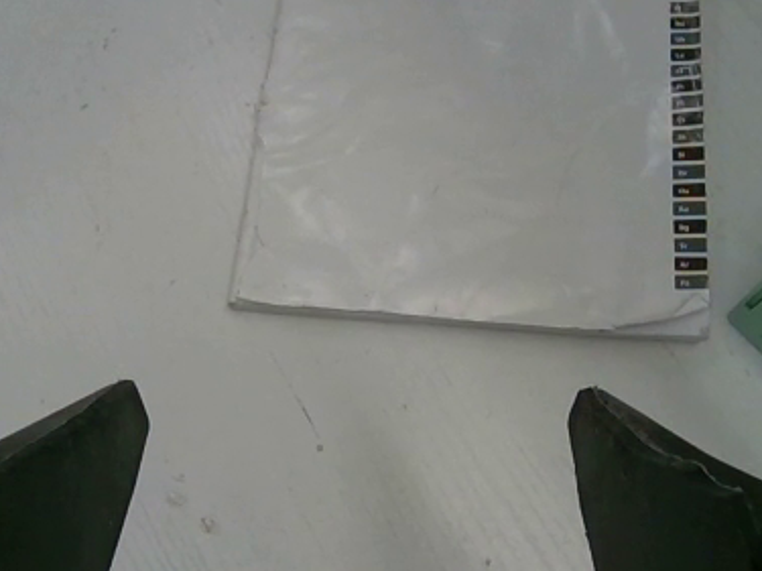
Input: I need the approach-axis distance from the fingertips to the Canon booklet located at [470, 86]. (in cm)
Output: Around 20.7 centimetres.
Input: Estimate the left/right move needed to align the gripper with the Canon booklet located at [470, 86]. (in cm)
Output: Right 3.9 centimetres.
